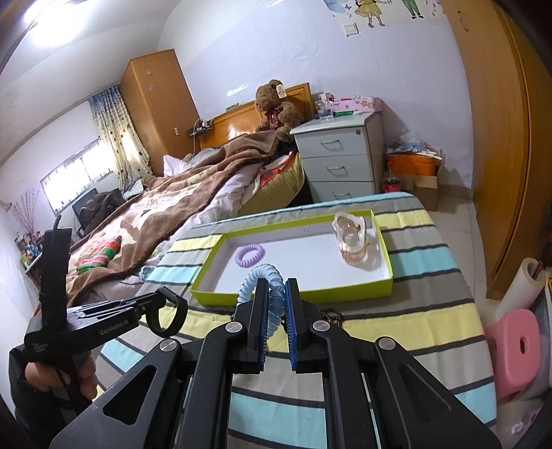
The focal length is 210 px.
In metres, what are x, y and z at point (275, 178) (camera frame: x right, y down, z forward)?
(0.003, -0.269, 1.050)

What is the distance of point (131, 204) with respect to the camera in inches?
64.96

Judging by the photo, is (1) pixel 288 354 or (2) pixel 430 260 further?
(2) pixel 430 260

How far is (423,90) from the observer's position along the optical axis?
80.1cm

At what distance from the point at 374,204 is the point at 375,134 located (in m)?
0.793

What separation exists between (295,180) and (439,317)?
1.027 m

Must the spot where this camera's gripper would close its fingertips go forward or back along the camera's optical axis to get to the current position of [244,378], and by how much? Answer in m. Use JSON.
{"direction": "forward", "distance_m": 0.065}

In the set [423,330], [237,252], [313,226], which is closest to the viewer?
[423,330]

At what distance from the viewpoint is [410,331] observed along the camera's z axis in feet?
0.570

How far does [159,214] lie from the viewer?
0.880 meters

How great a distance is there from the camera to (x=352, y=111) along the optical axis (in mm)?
994

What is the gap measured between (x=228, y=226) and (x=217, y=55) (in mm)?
1946

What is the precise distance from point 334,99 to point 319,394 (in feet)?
4.950

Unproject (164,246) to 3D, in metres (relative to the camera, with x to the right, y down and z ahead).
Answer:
(-0.381, 0.049, 0.667)

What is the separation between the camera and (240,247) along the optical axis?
40.7cm

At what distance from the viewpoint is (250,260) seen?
0.350m

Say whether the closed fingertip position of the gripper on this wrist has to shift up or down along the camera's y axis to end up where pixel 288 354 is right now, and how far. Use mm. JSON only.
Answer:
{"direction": "down", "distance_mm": 98}

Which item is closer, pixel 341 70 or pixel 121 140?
pixel 341 70

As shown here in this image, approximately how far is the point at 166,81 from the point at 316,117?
6.049 ft

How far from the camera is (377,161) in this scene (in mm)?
973

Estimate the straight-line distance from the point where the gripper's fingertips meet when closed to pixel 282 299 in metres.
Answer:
0.015

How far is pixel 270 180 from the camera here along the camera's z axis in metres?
1.035

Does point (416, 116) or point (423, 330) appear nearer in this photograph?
point (423, 330)

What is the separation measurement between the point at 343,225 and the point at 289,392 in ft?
0.775

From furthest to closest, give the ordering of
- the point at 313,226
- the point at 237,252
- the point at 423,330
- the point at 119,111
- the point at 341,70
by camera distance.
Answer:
the point at 119,111 → the point at 341,70 → the point at 237,252 → the point at 313,226 → the point at 423,330

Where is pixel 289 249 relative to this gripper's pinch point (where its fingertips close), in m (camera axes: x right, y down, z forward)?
(0.025, -0.007, 0.225)

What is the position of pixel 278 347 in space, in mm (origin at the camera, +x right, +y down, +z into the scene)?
(5, 132, 218)
